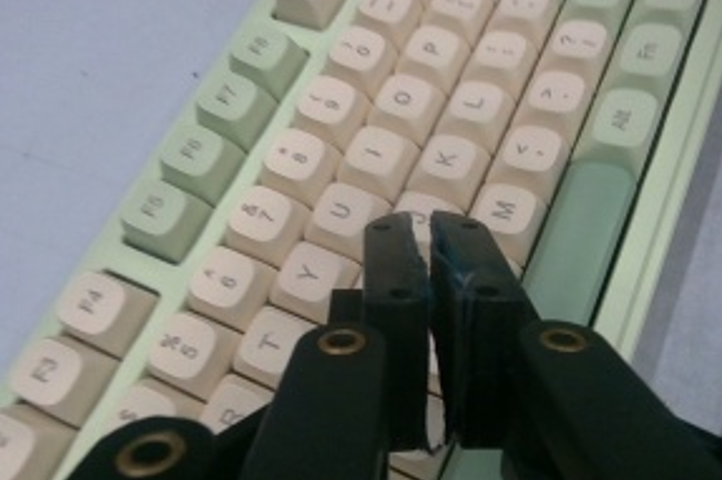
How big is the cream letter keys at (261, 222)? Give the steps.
Real span: about 1.7 cm
Edges: (235, 211), (298, 238)
Apparent span = sqrt((298 - 235)^2 + (238 - 211)^2) = 69 px
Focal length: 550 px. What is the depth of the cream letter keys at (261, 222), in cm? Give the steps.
Depth = focal length * real span / apparent span = 550 * 1.7 / 69 = 13.6 cm
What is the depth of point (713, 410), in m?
0.135
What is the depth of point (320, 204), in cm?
14.0
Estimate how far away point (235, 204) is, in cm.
14.0
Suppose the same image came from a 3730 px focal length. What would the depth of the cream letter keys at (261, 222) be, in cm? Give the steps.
Depth = focal length * real span / apparent span = 3730 * 1.7 / 69 = 91.9 cm
